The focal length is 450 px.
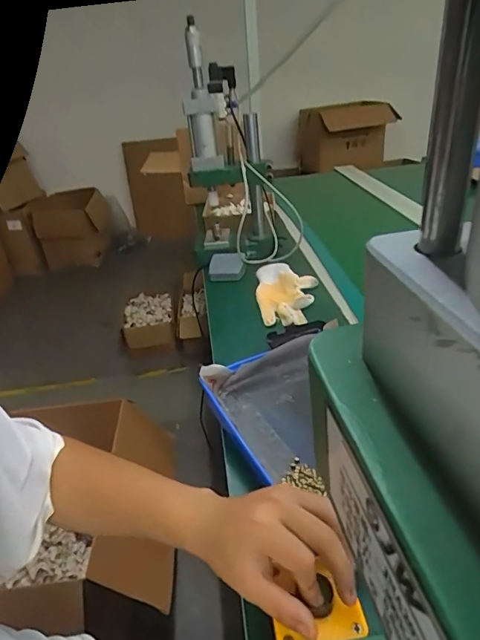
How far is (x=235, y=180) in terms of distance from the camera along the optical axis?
39.85 inches

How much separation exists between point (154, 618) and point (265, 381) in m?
0.56

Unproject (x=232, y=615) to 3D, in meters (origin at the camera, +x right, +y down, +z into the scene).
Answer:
(-0.019, 0.716, 1.096)

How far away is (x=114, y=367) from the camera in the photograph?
215.4 cm

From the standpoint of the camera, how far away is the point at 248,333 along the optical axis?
0.97 m

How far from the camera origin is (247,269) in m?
1.02

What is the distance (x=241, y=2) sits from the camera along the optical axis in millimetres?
1597

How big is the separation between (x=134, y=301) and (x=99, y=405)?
107.3 cm

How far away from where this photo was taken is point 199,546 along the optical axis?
0.39 m

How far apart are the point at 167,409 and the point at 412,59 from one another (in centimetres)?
176.0

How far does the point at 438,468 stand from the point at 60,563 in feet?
4.45

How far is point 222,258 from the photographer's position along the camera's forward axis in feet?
3.46

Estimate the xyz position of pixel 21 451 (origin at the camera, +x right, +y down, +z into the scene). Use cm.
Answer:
(-19.4, 11.7, 40.2)

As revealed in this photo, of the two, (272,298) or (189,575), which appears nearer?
(272,298)

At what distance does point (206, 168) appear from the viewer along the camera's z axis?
3.177 ft

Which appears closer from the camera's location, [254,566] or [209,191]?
[254,566]

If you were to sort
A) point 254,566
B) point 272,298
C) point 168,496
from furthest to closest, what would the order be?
point 272,298, point 168,496, point 254,566

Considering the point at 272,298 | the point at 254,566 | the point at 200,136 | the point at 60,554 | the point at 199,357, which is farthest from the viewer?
the point at 199,357

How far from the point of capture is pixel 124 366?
83.44 inches

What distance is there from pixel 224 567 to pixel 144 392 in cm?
178.1

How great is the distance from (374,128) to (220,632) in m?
2.48

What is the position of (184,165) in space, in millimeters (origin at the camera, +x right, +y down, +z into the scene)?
(-183, -511, 1497)

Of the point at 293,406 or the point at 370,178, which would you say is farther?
the point at 370,178
